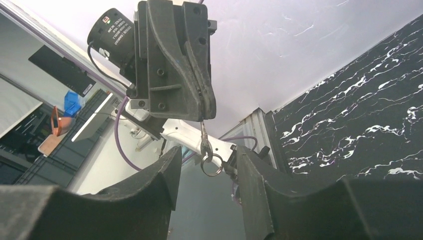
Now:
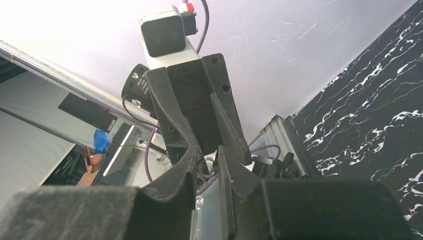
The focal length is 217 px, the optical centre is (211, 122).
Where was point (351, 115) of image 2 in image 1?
[329, 120]
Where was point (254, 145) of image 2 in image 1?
[231, 134]
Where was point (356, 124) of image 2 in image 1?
[333, 130]
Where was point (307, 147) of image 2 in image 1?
[283, 143]
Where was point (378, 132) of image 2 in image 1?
[351, 140]
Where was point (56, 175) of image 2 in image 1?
[16, 132]
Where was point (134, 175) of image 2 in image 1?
[104, 145]
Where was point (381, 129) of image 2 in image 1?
[354, 138]
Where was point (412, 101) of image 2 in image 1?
[386, 116]
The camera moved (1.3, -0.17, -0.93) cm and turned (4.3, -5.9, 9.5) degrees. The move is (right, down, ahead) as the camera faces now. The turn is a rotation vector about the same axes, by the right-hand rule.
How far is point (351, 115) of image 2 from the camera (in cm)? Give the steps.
In image 1: (329, 120)
Lens distortion: small
Corrected for the turn = (329, 120) rotated by (-4.3, 5.9, -9.5) degrees = (359, 114)
Shift in x = 359 − 351 = 8 px, too small to triangulate
Depth by eye ≈ 53.1 cm
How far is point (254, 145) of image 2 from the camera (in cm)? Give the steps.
In image 1: (231, 134)
Lens distortion: small
Corrected for the turn = (231, 134) rotated by (-4.3, 5.9, -9.5) degrees = (257, 145)
Shift in x = 257 − 254 = 3 px, too small to triangulate
Depth by eye ≈ 85.0 cm
